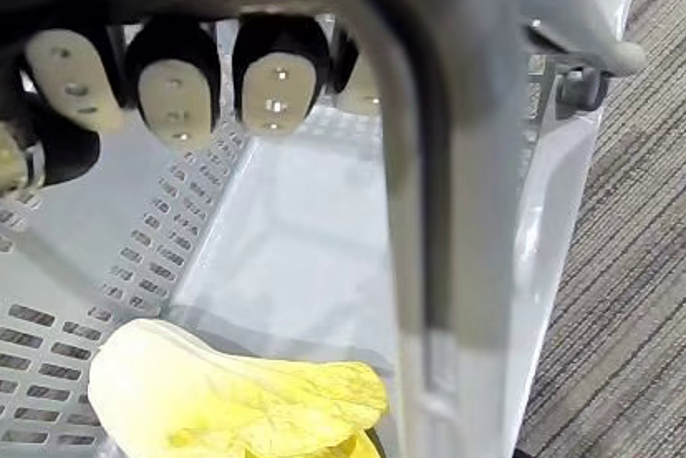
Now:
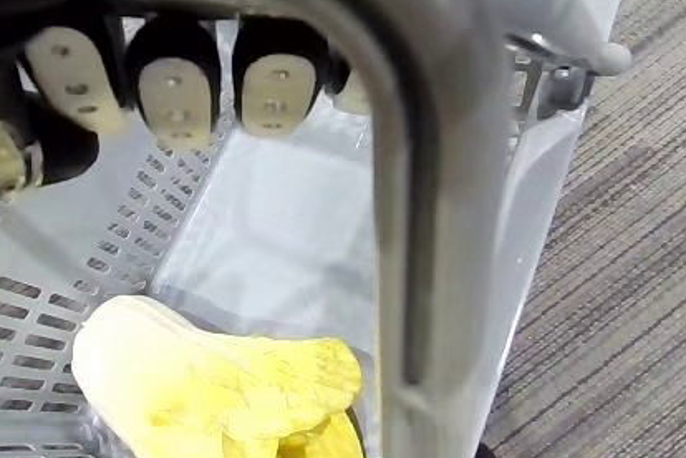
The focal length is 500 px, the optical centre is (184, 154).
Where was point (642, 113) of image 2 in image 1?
[630, 100]
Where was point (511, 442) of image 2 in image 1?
[552, 446]
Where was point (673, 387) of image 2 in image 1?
out of view
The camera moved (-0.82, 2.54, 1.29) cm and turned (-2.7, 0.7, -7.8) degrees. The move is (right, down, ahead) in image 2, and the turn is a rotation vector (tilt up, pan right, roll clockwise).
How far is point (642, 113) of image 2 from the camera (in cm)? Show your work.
In image 1: (630, 100)
Lens distortion: small
With the camera's turn undone = (630, 100) rotated by (2.7, -0.7, 7.8) degrees = (625, 137)
Shift in y = 137 - 113 = 24 px
Pixels from centre = 137 - 154 = -17 px
Depth = (focal length * move down - pixels from centre * move ahead) / shift = (500 * 2.54 - (-17) * 1.29) / 24 = (1270 - (-21.93)) / 24 = 1291.93 / 24 = 53.8 cm
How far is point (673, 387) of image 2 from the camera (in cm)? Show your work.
In image 1: out of view, so can't triangulate
Estimated depth ~ 46.7 cm
